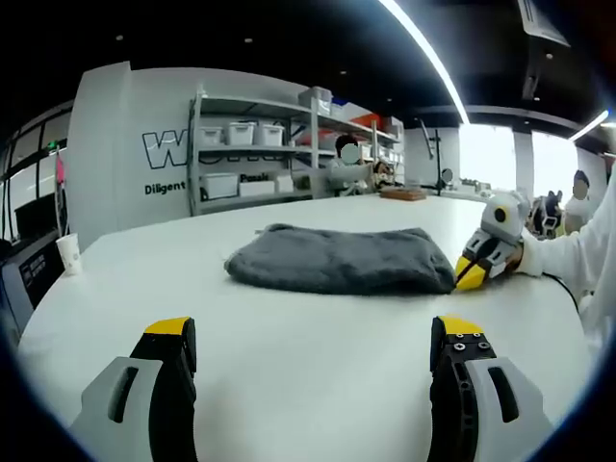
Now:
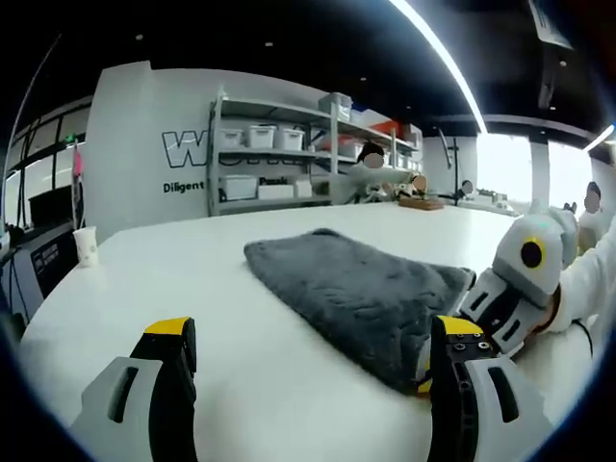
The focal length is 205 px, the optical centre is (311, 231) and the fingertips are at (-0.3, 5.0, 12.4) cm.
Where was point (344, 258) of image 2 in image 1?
[328, 248]
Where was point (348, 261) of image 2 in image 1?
[333, 250]
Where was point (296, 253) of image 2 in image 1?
[280, 247]
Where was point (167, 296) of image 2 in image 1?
[154, 299]
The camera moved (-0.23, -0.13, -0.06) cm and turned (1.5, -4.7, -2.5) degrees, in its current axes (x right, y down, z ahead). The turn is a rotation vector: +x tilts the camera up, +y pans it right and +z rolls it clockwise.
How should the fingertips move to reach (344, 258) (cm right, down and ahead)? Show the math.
Same point in image 1: (328, 248)
Lens distortion: small
Corrected for the turn = (328, 248) rotated by (-1.5, 4.7, 2.5) degrees = (344, 255)
Shift in y = 255 - 258 = -3 px, too small to triangulate
Estimated depth: about 30.7 cm
Right of the camera: about 4.9 cm
Down from the camera: about 4.2 cm
Offset = (right, down, depth) - fingertips = (4.9, 4.2, 30.7) - (-0.3, 5.0, 12.4) = (5.2, -0.8, 18.3) cm
Between the fingers? no
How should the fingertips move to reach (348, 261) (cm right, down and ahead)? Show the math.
Same point in image 1: (333, 250)
Lens distortion: small
Corrected for the turn = (333, 250) rotated by (-1.5, 4.7, 2.5) degrees = (349, 257)
Shift in y = 257 - 261 = -4 px, too small to triangulate
Estimated depth: about 29.4 cm
Right of the camera = (x - centre x) * depth / focal length = (348 - 311) * 29.4 / 205 = 5.3 cm
Down from the camera = (y - centre y) * depth / focal length = (261 - 231) * 29.4 / 205 = 4.3 cm
Offset = (right, down, depth) - fingertips = (5.3, 4.3, 29.4) - (-0.3, 5.0, 12.4) = (5.6, -0.7, 17.0) cm
Between the fingers? no
